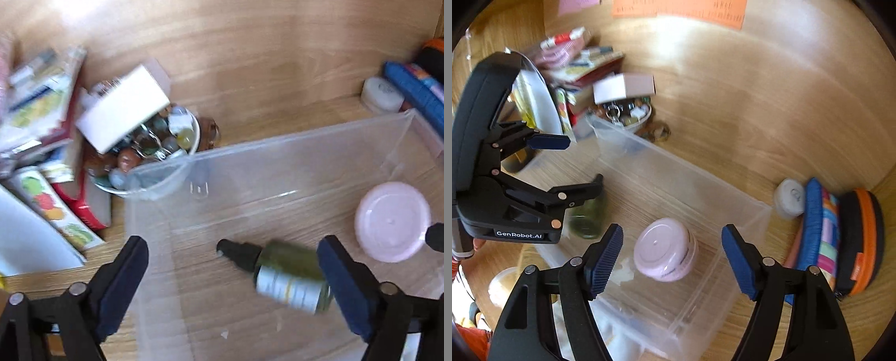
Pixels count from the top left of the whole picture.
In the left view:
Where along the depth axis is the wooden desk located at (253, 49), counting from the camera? About 22.6 cm.
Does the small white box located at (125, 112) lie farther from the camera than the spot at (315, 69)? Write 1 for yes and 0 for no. 0
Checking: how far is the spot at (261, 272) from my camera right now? About 15.3 cm.
